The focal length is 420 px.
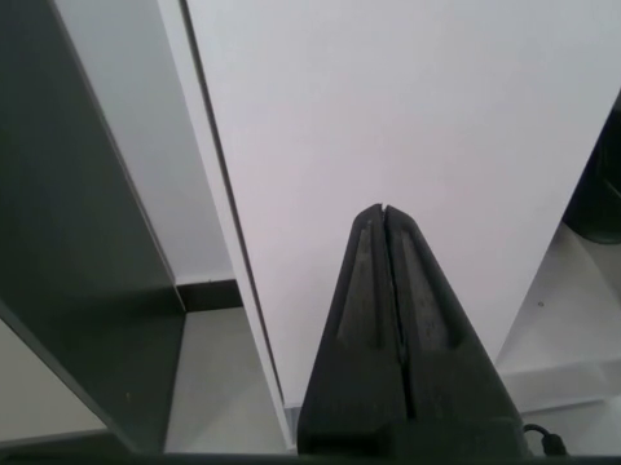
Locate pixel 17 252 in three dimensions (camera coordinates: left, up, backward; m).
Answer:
(0.251, -0.017, -0.384)

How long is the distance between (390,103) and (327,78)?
43 mm

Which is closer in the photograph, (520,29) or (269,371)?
(520,29)

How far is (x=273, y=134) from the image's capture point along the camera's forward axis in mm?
276

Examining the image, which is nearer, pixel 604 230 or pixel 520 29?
pixel 520 29

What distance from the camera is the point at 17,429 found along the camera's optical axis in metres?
0.498

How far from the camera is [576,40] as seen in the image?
9.59 inches

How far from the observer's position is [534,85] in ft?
0.857

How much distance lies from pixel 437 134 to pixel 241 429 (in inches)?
21.87

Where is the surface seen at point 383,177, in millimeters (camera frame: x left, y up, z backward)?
(-53, 40, -303)

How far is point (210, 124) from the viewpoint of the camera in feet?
0.879

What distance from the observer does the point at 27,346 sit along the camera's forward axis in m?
0.403

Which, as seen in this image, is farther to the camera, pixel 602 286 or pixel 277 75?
pixel 602 286

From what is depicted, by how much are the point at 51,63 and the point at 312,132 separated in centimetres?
34.5

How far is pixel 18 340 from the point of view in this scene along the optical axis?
0.395 m

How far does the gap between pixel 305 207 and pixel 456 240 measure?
134 millimetres

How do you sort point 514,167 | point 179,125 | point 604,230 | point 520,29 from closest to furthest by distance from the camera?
1. point 520,29
2. point 514,167
3. point 604,230
4. point 179,125

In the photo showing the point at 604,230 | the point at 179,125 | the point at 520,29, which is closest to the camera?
the point at 520,29

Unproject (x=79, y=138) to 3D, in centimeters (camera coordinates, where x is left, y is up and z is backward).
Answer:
(26.0, 10.6, -50.1)

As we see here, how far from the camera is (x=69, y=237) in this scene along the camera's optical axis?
18.21 inches

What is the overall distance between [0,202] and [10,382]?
0.189m

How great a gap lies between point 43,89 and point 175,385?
0.478m

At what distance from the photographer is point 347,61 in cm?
24.7
